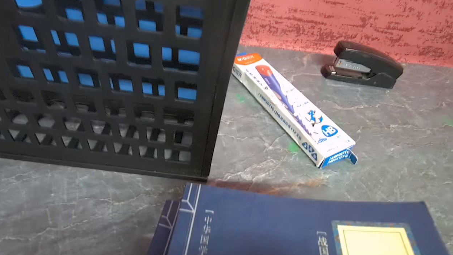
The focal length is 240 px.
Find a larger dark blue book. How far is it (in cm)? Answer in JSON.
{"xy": [255, 249], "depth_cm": 12.8}
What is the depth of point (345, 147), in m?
0.249
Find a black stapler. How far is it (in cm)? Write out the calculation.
Location: (363, 66)
Edge pixels: (335, 59), (401, 73)
Size in the image = sqrt((401 - 335)^2 + (73 - 59)^2) = 67 px
True size ≈ 9.6 cm
Distance = focal length * true size / size in the image = 240 * 9.6 / 67 = 34.4 cm
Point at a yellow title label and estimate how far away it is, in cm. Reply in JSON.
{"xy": [378, 253], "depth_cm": 11.4}
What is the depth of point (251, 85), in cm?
31.3
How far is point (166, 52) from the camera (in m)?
0.161
